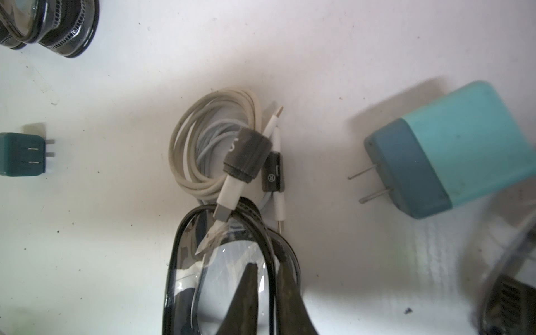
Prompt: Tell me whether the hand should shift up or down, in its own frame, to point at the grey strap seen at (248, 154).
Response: up

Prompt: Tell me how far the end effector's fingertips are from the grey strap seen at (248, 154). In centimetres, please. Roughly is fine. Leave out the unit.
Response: 6

